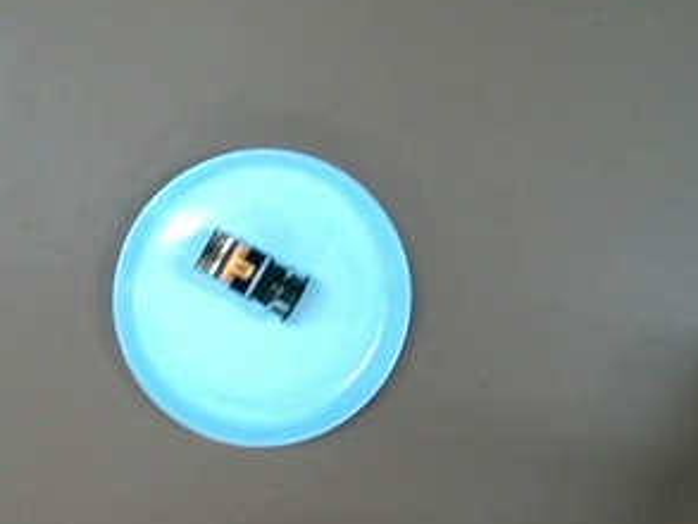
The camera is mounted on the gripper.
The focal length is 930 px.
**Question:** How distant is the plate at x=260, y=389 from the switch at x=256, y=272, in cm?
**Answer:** ~8.0 centimetres.

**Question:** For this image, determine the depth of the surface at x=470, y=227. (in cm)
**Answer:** ~60.8 centimetres.

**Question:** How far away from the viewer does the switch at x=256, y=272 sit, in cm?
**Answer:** ~55.9 centimetres.

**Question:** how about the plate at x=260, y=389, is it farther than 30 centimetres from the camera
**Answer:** Yes.

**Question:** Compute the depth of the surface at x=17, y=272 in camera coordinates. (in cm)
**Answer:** ~58.0 centimetres.

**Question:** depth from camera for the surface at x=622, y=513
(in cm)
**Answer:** ~61.4 centimetres.

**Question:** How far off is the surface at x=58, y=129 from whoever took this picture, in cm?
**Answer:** ~58.4 centimetres.

